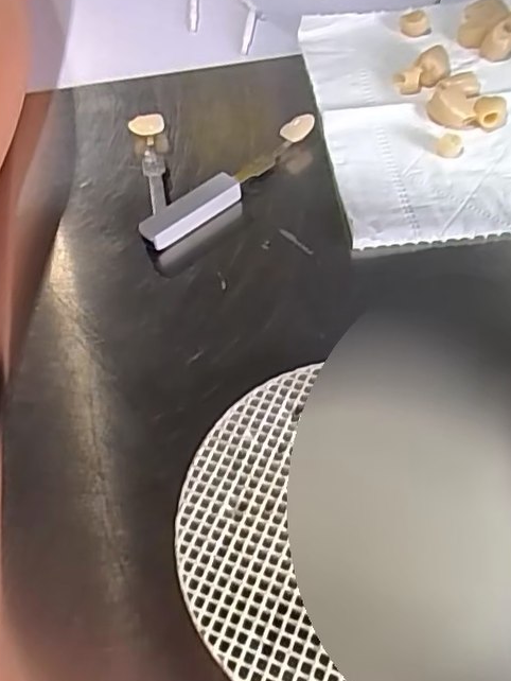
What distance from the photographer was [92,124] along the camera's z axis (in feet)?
0.71

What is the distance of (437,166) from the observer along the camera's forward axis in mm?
196

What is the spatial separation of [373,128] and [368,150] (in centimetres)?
1.1

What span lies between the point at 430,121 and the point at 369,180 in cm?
3.6

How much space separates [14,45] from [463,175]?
15.8 cm

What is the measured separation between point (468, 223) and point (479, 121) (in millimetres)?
43

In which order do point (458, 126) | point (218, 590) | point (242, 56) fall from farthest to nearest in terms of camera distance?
point (242, 56) > point (458, 126) > point (218, 590)

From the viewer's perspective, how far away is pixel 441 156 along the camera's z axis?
198mm

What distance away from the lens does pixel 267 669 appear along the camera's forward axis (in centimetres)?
11.5

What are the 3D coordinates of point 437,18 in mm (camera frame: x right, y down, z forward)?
(70, -124, 238)

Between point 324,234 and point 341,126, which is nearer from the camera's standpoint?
point 324,234

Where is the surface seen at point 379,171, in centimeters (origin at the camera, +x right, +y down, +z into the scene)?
(3.9, -5.3, 19.4)

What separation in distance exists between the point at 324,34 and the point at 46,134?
0.11m

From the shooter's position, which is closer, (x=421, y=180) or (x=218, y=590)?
(x=218, y=590)

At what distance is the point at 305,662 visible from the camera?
11.6 centimetres

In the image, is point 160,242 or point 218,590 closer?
point 218,590

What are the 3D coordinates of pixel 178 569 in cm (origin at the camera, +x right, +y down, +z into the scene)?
(-1.6, 4.6, 12.6)

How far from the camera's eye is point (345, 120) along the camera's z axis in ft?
0.68

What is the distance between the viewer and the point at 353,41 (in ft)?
0.77

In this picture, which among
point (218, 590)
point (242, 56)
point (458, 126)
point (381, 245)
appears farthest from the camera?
point (242, 56)

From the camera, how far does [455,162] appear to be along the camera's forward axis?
0.20 m

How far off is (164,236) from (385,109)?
9.0cm

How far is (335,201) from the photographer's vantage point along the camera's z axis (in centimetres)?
18.8
